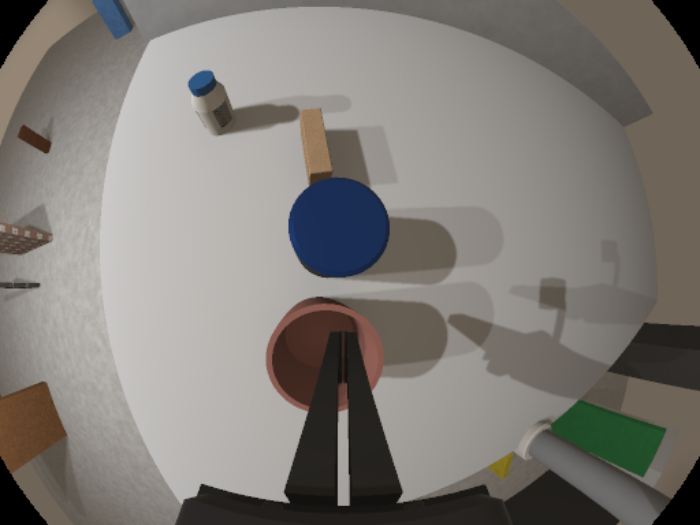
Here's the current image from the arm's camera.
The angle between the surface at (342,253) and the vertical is 90°.
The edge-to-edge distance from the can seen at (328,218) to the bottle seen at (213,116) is 16cm.
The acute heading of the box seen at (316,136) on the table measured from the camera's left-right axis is 79°.
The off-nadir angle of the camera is 10°.
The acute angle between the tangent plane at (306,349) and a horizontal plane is 0°.
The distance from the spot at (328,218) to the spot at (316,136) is 12cm.
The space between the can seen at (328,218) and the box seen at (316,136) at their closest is 3cm.
